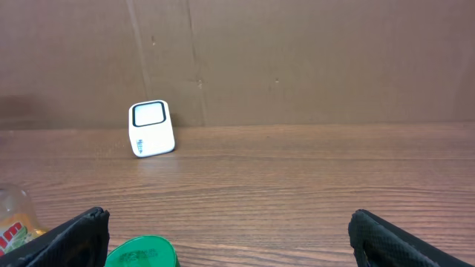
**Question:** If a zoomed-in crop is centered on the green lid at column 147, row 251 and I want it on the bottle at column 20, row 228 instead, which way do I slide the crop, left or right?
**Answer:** Left

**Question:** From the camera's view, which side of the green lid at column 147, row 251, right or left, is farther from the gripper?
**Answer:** Left

